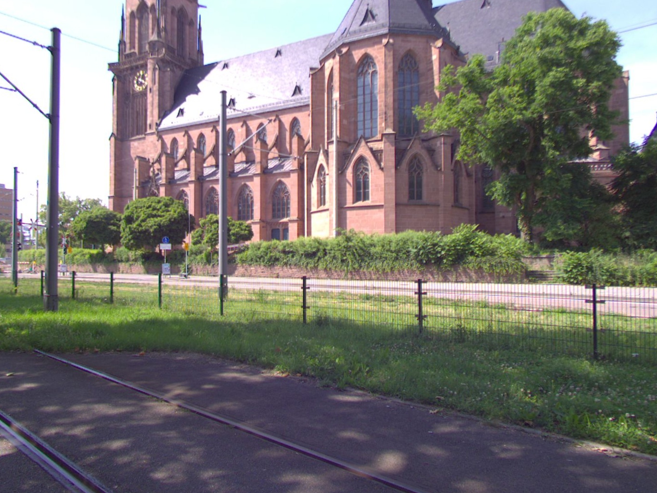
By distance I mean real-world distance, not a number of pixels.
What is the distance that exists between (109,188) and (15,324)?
2785 inches

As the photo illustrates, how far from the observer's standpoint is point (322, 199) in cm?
4475

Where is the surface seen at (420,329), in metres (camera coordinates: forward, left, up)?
(9.78, -1.79, -1.59)

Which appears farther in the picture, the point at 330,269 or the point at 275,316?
the point at 330,269

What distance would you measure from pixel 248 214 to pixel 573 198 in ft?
122

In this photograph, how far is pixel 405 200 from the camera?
134 ft

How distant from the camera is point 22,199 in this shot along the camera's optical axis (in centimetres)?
2866

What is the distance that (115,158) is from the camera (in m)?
73.8

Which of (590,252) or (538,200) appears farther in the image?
(538,200)

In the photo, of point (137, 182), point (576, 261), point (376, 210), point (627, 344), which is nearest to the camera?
point (627, 344)

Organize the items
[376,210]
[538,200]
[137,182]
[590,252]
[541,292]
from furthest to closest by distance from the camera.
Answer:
1. [137,182]
2. [376,210]
3. [538,200]
4. [590,252]
5. [541,292]

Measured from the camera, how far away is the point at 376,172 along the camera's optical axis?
41208 millimetres

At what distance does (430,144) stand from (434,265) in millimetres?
14782

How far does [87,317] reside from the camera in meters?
11.5

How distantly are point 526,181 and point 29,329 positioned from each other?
31416 mm

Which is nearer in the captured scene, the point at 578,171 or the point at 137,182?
the point at 578,171

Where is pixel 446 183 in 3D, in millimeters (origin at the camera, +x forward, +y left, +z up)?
(41640, -9751, 5170)

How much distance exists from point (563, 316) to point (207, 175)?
5603 cm

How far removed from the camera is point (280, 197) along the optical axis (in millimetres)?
57278

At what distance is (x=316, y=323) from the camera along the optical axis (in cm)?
996

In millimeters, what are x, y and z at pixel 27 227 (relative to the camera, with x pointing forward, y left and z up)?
(47095, 31450, 1957)

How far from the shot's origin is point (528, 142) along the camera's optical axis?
33025 mm

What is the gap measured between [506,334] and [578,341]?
1152mm
